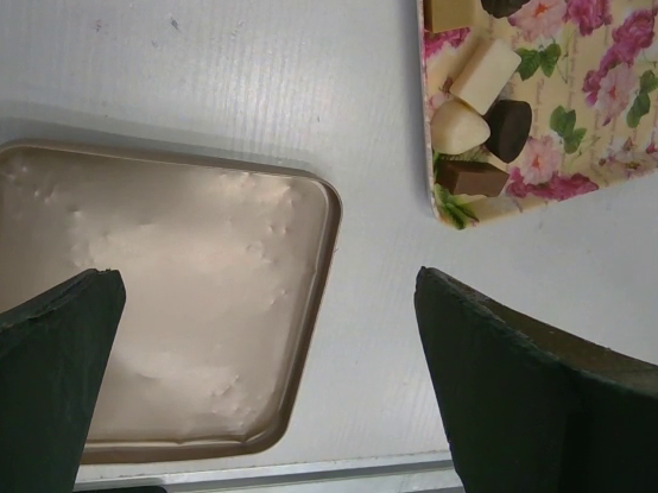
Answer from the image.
**Question:** Report the distance the brown block lies ahead of the fingertips along the gripper's heading. In mm, please.
**Answer:** 124 mm.

**Question:** Does the tan lid sit on the left-hand side of the gripper in this picture? Return a boolean.
**Answer:** True

**Question:** Measure the sideways offset of the brown block from the jaws. In mm, please.
**Answer:** 117 mm right.

**Question:** how far away is the tan lid from the camera in this shot
In mm, please.
**Answer:** 280 mm.

